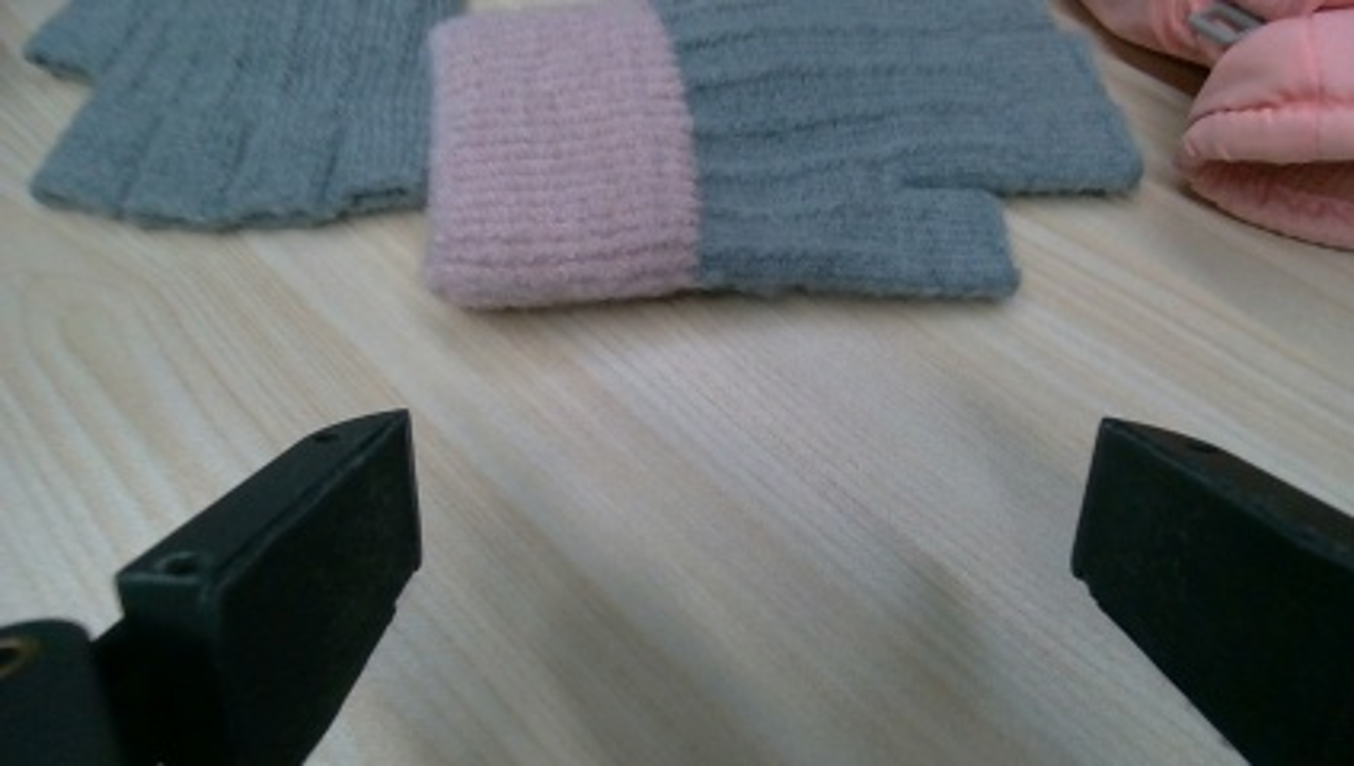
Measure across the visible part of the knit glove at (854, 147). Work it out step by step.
True size ≈ 15.3 cm
Edges: (433, 156), (1129, 142)
Size in the image = √((1129 − 433)² + (156 − 142)²) = 696 px
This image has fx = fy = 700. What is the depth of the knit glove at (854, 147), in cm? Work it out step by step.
Distance = focal length × true size ÷ size in the image = 700 × 15.3 ÷ 696 = 15.4 cm
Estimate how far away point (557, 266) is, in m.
0.134
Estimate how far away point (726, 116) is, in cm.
15.7
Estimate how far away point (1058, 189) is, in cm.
15.4
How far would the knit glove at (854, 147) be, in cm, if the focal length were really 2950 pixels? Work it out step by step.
Distance = focal length × true size ÷ size in the image = 2950 × 15.3 ÷ 696 = 64.8 cm
